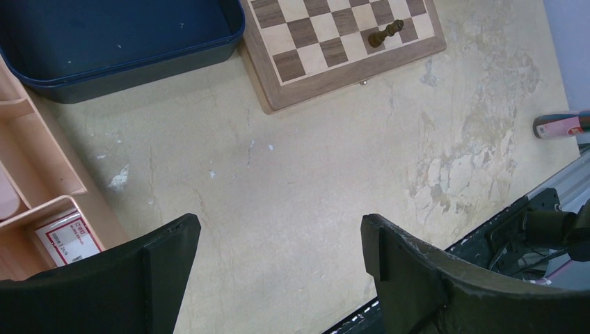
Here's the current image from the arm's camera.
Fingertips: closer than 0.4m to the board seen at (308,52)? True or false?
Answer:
True.
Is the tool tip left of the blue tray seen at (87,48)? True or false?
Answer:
False.
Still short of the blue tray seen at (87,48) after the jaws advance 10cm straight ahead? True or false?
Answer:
True.
